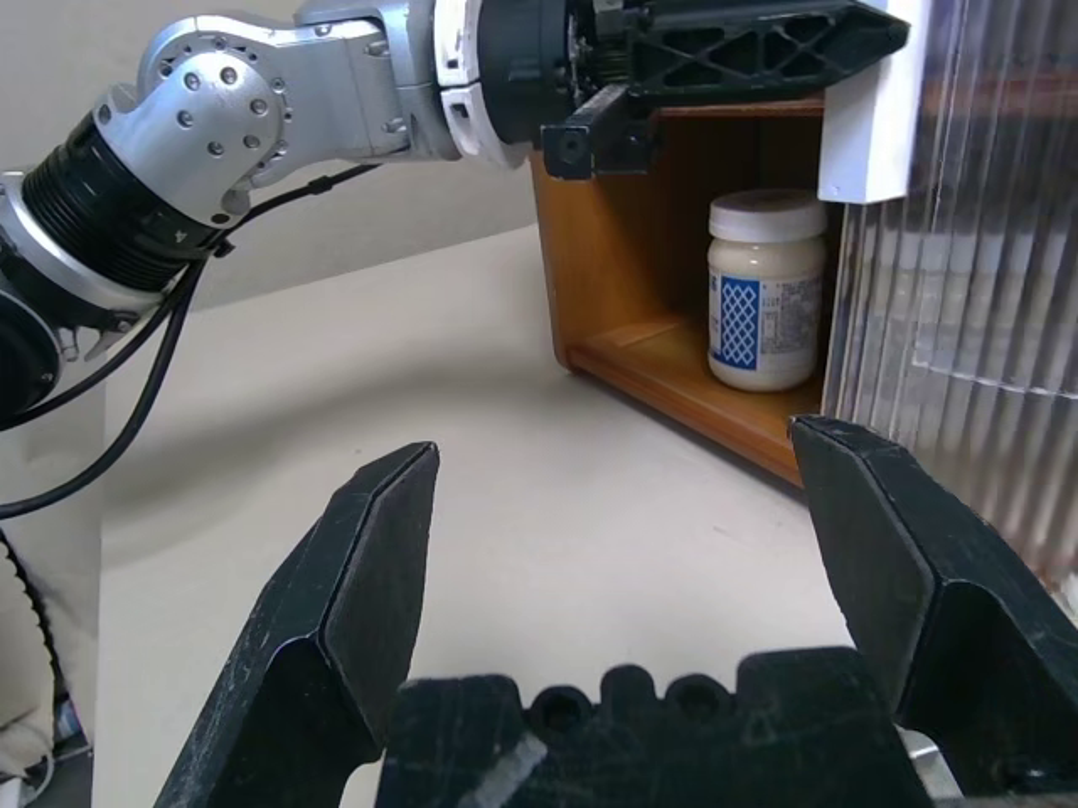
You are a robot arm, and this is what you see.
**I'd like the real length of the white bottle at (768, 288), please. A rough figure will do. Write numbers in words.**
nine centimetres

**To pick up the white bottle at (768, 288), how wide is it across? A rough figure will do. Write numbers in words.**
five centimetres

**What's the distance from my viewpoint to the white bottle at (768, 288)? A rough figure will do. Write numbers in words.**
twenty-eight centimetres

